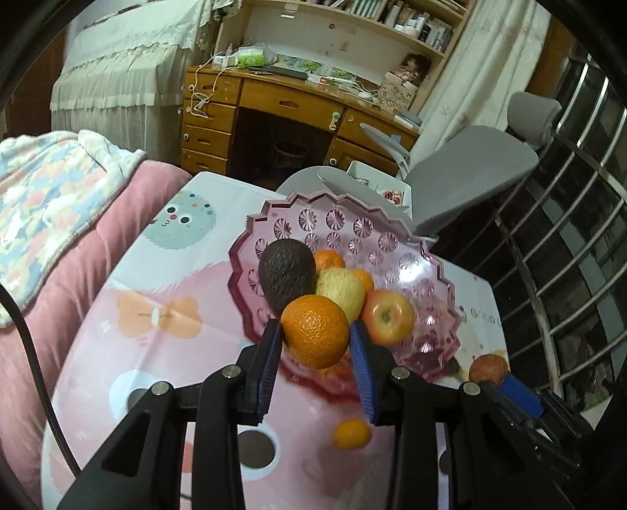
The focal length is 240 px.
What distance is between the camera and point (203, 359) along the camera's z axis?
215 mm

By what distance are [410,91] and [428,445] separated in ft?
5.025

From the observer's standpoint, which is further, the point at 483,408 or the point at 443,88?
the point at 443,88

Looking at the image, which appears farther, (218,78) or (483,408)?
(218,78)

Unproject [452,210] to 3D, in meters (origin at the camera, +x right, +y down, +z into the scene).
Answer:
(0.320, -0.128, 0.476)

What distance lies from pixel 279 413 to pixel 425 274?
0.848 feet

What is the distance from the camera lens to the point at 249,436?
18.2cm

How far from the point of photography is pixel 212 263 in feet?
0.937

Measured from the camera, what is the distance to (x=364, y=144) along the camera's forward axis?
99.0cm

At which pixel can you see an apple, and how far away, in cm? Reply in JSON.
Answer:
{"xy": [387, 318], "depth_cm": 24.3}

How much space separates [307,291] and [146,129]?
1.398 meters

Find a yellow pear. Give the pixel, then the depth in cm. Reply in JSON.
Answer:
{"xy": [343, 288], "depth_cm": 23.1}

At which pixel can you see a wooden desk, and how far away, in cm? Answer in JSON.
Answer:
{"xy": [281, 106], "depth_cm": 91.9}

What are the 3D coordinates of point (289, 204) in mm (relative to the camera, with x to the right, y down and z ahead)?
(-29, -77, 293)

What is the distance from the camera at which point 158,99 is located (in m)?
0.840

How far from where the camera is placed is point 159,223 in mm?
294

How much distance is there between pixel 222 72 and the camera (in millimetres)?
796

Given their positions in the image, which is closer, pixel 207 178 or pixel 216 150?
pixel 207 178

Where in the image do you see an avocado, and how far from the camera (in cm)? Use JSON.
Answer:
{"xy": [287, 275], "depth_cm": 21.3}

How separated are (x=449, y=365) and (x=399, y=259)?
6.65 inches

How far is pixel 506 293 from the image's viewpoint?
1.739 ft

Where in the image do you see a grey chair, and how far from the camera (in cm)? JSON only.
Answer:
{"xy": [470, 157], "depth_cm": 53.2}

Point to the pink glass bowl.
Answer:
(353, 235)
